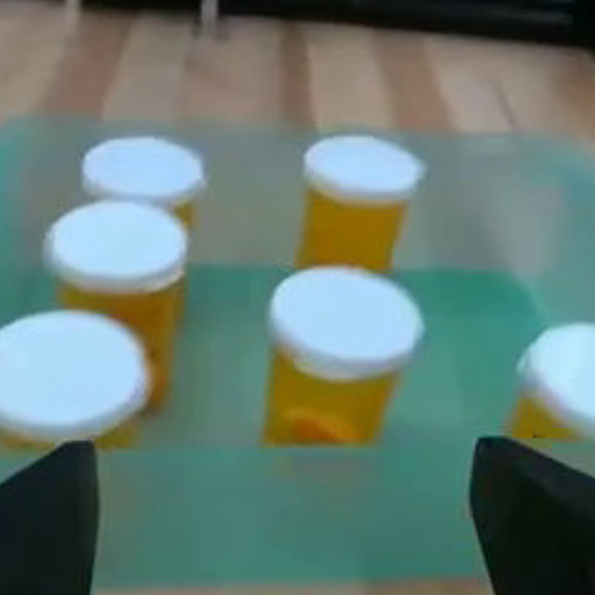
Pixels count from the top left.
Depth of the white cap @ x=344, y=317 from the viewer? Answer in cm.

The depth of the white cap @ x=344, y=317 is 25.0 centimeters.

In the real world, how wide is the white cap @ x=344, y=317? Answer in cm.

The real-world width of the white cap @ x=344, y=317 is close to 4.7 centimeters.

